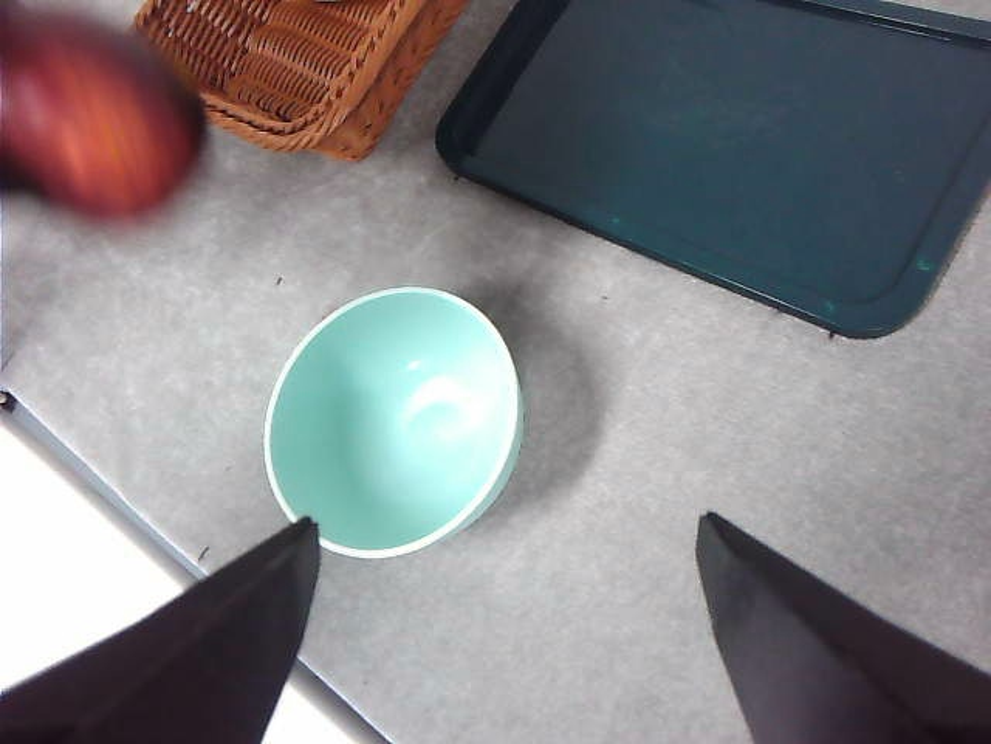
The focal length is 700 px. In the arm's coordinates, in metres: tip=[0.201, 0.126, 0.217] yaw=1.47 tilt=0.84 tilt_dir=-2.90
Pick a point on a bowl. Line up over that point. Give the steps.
Bowl: at (395, 420)
Spot straight below the gripper: (670, 616)
Gap right in the image ≈ -0.121 m
Gap up in the image ≈ 0.089 m
Image right, in the arm's axes = (cos(yaw), sin(yaw)) = (cos(1.47), sin(1.47)) = (0.101, 0.995)
Image up, in the arm's axes = (-sin(yaw), cos(yaw)) = (-0.995, 0.101)
Move = gap right · image right + gap up · image up = -0.121 · (0.101, 0.995) + 0.089 · (-0.995, 0.101) = (-0.101, -0.111) m
Target = tip + move = (0.201, 0.126) + (-0.101, -0.111) = (0.100, 0.015) m
Distance to move = √((-0.101)² + (-0.111)²) = 0.150 m
Lined up before moving (within 0.02 m)? 0.150 ≥ 0.02, so no
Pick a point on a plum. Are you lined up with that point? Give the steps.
Plum: at (85, 117)
Spot straight below the gripper: (670, 616)
Gap right in the image ≈ -0.097 m
Gap up in the image ≈ 0.098 m
Image right, in the arm's axes = (cos(yaw), sin(yaw)) = (cos(1.47), sin(1.47)) = (0.101, 0.995)
Image up, in the arm's axes = (-sin(yaw), cos(yaw)) = (-0.995, 0.101)
Move = gap right · image right + gap up · image up = -0.097 · (0.101, 0.995) + 0.098 · (-0.995, 0.101) = (-0.107, -0.087) m
Target = tip + move = (0.201, 0.126) + (-0.107, -0.087) = (0.094, 0.039) m
Distance to move = √((-0.107)² + (-0.087)²) = 0.138 m
Lined up (within 0.02 m)? 0.138 ≥ 0.02, so no
